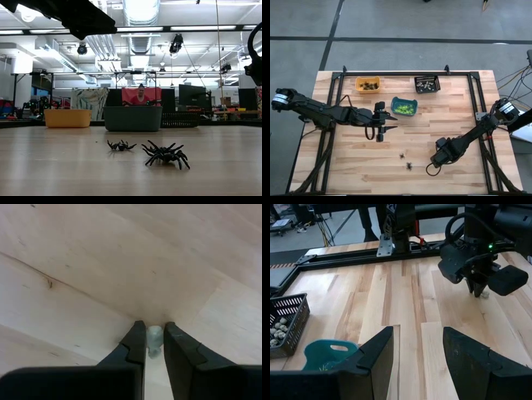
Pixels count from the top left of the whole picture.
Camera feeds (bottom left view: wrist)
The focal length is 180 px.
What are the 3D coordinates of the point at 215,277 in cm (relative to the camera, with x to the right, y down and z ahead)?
(4.5, -1.3, 9.1)

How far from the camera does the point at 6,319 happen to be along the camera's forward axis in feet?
0.367

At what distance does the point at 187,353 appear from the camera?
0.067m

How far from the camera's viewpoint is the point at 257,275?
0.089 m

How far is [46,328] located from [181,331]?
81mm

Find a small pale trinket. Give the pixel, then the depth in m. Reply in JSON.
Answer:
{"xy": [154, 336], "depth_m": 0.106}

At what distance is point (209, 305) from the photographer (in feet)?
0.323

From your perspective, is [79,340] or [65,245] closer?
[65,245]

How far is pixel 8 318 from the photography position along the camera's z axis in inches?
4.38

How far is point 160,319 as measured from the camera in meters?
0.104

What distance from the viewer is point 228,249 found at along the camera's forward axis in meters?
0.085

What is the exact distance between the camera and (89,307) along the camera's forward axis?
104 mm

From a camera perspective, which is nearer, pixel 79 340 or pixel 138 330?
pixel 138 330

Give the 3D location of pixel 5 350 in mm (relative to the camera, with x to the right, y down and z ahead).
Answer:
(-83, 32, 123)

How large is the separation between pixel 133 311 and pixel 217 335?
0.054 meters

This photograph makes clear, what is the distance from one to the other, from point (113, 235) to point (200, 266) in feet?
0.152

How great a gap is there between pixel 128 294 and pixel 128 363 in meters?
0.046
